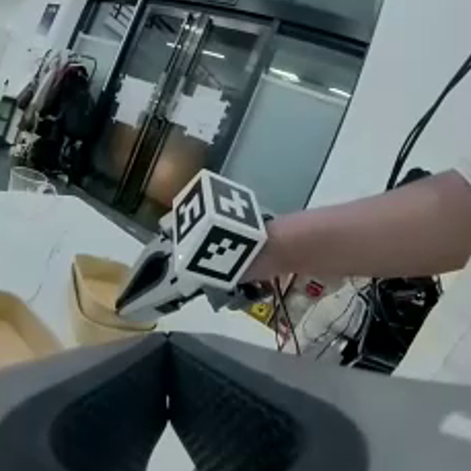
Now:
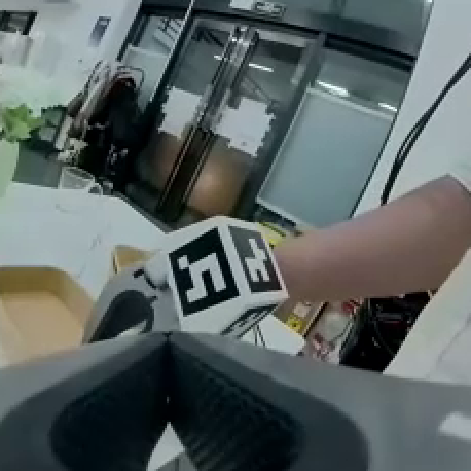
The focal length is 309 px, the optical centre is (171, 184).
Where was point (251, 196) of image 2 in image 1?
hidden
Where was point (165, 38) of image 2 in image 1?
[117, 25]
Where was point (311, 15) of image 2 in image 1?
[265, 1]
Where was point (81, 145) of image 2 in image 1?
[33, 138]
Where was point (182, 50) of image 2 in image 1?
[134, 38]
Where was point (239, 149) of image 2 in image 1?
[195, 136]
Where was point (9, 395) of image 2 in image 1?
on the gripper
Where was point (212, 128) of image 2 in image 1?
[168, 116]
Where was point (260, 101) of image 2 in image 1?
[214, 88]
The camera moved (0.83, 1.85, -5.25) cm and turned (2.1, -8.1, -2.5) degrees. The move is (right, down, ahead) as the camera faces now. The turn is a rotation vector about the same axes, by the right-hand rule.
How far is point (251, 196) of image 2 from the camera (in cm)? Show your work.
In image 1: hidden, so can't triangulate
Estimated depth ≈ 323.0 cm
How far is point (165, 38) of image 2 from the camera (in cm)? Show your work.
In image 1: (117, 25)
Lens distortion: too large to triangulate
Estimated depth ≈ 402.7 cm
